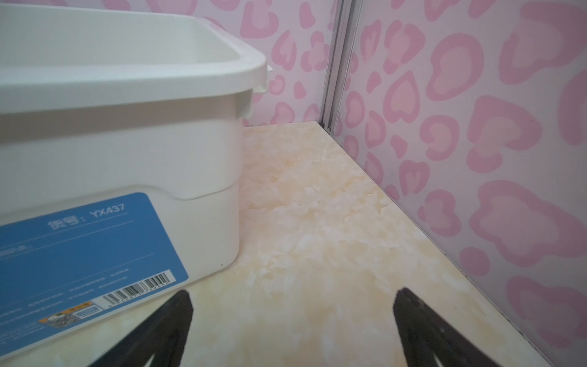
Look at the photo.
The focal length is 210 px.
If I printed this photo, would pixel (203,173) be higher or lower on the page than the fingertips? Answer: higher
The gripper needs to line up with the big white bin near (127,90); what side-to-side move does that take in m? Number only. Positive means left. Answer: 0.054
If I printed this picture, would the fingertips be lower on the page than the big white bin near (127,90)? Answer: yes
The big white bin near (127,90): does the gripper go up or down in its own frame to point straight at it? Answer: up
